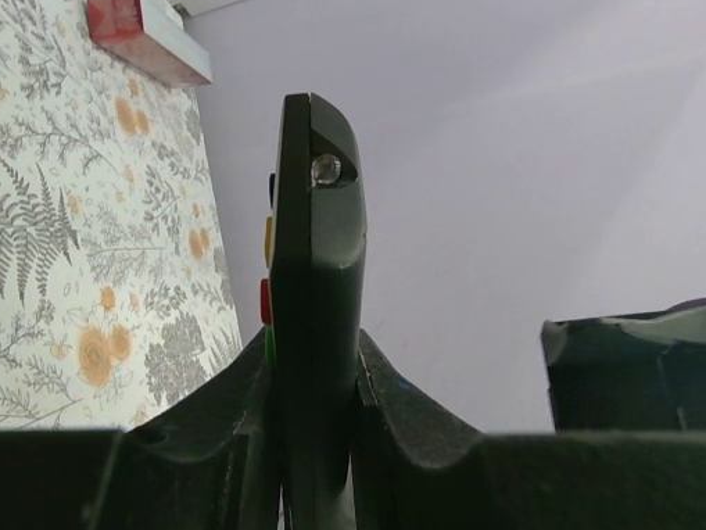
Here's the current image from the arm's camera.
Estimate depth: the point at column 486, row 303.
Around 79.5 centimetres.
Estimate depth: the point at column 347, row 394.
Around 9.3 centimetres.
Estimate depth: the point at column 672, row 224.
Around 77.2 centimetres.
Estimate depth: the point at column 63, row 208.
Around 40.3 centimetres.
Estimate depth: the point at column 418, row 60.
Around 82.2 centimetres.
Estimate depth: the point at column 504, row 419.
Around 78.7 centimetres.
